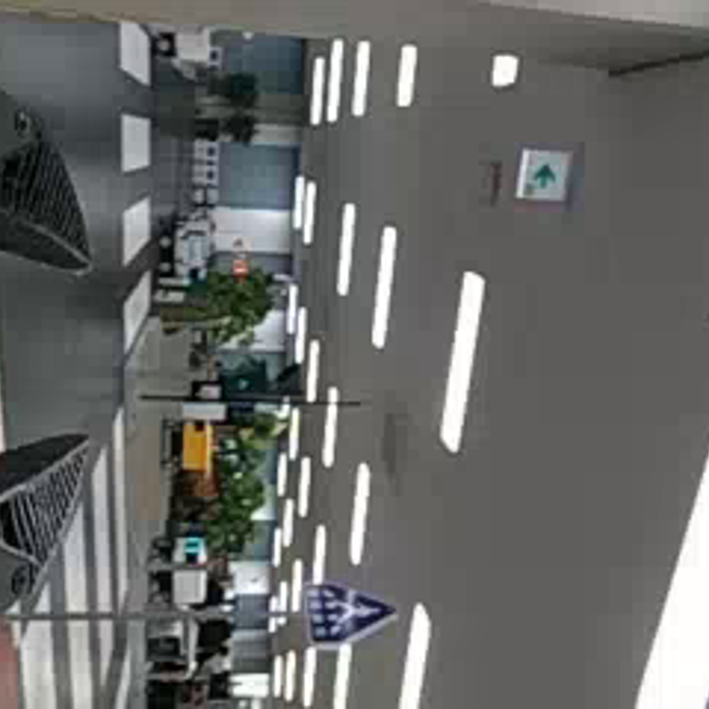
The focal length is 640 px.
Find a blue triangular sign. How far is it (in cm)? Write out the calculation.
Position in the image: (347, 612)
Opposite edges: (305, 617), (394, 617)
Size in pixels = 394 - 305 = 89 px
True size ≈ 46.5 cm
Distance from the camera = focal length · true size / size in pixels = 640 · 46.5 / 89 = 334.4 cm
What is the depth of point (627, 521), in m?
2.586
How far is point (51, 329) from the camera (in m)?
4.053
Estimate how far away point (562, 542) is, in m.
3.076
